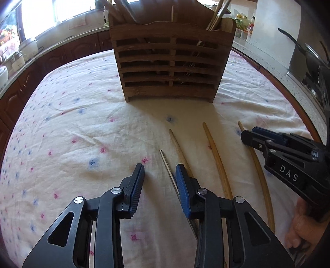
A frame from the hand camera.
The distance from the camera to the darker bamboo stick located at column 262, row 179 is 119 mm.
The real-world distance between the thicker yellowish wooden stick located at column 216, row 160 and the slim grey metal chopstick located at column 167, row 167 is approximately 56 mm.
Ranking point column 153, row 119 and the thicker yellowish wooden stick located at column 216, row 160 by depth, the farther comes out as point column 153, row 119.
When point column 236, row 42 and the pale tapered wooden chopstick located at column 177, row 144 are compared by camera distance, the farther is point column 236, row 42.
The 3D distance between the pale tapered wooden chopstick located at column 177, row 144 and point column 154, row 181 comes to 48 mm.
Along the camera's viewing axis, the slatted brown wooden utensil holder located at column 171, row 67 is 147 mm out.
